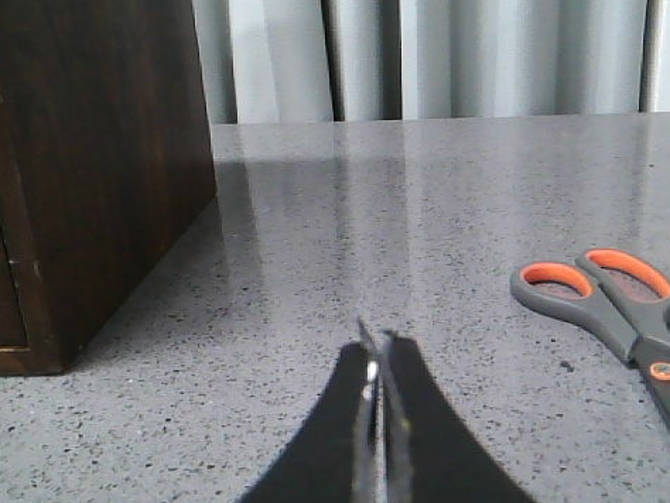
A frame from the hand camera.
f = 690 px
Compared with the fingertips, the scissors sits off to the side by 118 mm right.
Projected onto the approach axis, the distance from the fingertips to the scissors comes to 168 mm.
